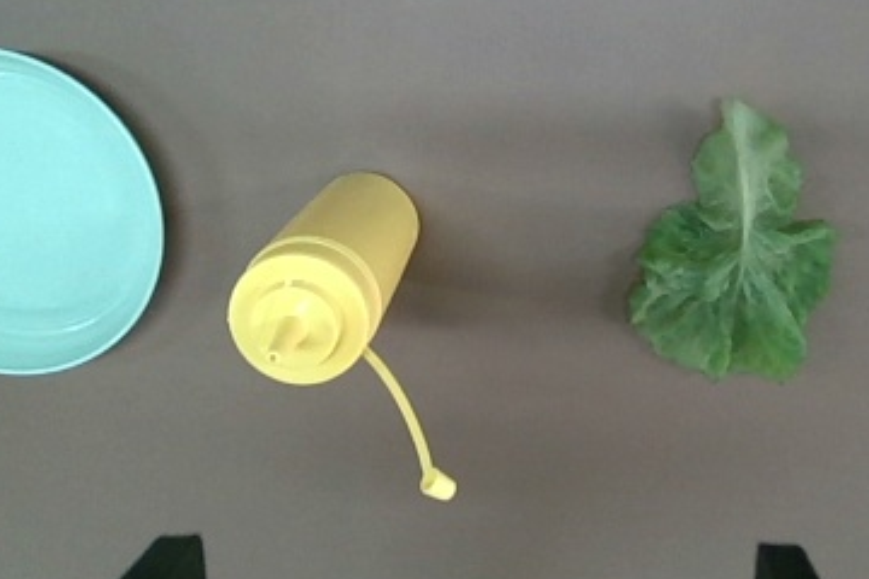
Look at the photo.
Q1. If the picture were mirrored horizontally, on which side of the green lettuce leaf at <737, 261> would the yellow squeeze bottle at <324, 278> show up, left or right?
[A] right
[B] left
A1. [A] right

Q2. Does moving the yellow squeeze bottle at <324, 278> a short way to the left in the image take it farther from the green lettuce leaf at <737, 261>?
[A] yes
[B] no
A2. [A] yes

